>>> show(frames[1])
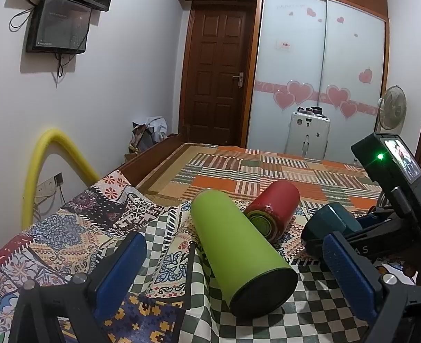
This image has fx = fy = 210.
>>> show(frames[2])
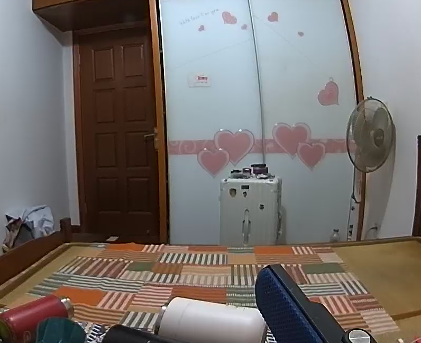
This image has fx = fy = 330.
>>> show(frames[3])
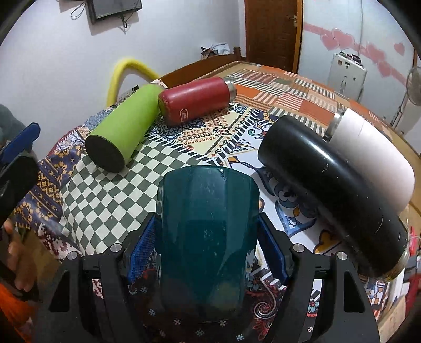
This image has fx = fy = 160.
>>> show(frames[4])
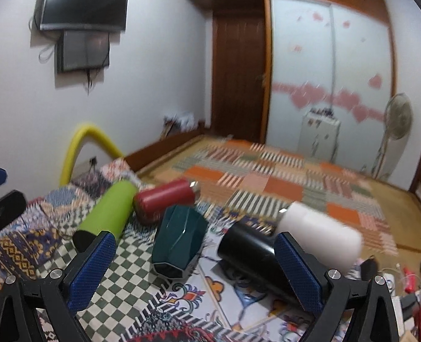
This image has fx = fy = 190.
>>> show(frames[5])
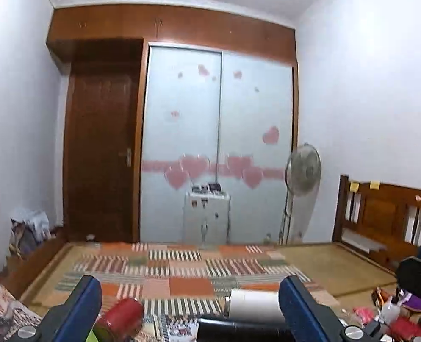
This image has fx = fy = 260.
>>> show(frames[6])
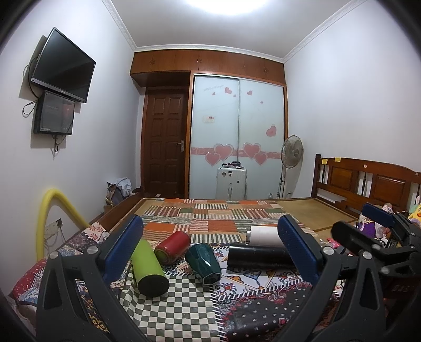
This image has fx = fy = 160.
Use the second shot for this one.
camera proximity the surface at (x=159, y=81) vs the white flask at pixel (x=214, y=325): white flask at pixel (x=214, y=325)
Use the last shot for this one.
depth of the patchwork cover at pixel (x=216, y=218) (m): 1.121
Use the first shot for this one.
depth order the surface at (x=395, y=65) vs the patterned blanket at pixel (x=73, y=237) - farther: surface at (x=395, y=65)
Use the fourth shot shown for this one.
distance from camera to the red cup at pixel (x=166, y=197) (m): 0.326
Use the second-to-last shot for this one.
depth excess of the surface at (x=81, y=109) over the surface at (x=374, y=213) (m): 1.259
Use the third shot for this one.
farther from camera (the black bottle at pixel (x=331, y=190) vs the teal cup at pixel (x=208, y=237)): black bottle
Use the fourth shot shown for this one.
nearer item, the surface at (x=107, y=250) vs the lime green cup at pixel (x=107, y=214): surface at (x=107, y=250)
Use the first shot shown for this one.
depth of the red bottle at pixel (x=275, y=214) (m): 0.248
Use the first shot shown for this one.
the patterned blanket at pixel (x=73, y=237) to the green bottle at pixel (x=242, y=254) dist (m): 0.337
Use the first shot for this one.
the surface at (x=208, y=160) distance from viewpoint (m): 1.141
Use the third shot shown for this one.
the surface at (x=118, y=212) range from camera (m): 0.162
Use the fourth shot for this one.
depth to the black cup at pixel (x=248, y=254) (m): 0.211
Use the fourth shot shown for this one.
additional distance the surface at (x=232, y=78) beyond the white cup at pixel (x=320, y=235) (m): 2.354
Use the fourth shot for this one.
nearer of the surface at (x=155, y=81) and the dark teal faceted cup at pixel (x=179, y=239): dark teal faceted cup at pixel (x=179, y=239)
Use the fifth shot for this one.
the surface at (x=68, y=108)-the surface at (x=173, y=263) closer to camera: surface at (x=173, y=263)
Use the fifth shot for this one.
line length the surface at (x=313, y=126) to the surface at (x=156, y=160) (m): 1.487
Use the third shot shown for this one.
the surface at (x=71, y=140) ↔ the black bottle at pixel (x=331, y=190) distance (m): 0.573
